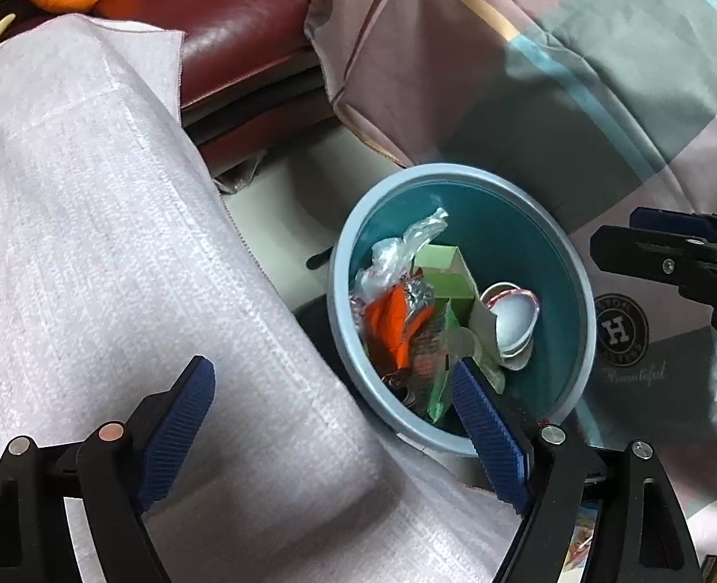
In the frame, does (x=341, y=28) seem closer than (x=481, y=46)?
No

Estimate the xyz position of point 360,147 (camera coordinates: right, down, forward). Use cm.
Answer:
(0.8, -36.0, 83.1)

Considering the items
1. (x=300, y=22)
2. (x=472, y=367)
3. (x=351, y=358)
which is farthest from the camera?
(x=300, y=22)

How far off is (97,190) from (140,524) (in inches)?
6.71

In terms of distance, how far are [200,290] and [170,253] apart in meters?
0.024

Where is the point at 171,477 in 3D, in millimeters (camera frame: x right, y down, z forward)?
(-47, 49, 72)

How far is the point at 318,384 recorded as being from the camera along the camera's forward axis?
145 millimetres

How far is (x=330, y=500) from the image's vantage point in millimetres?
124

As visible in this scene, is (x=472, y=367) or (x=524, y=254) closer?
(x=472, y=367)

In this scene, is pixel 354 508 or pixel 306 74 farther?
pixel 306 74

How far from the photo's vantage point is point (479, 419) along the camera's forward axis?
0.308ft

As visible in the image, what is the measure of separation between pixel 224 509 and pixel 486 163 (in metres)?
0.342

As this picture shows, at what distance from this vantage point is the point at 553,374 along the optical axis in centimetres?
27.4

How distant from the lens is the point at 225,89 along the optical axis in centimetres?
39.7

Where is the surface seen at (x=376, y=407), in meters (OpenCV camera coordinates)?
(0.011, 0.070, 0.206)

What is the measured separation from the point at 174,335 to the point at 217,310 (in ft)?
0.071

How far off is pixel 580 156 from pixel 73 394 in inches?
14.05

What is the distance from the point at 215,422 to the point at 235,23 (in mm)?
496

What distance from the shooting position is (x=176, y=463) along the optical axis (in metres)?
0.076

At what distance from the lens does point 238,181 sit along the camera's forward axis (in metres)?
0.703

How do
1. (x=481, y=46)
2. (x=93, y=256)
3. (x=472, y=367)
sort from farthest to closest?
(x=481, y=46) → (x=93, y=256) → (x=472, y=367)

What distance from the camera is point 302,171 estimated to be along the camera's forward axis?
772 mm

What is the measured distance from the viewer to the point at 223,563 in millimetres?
102
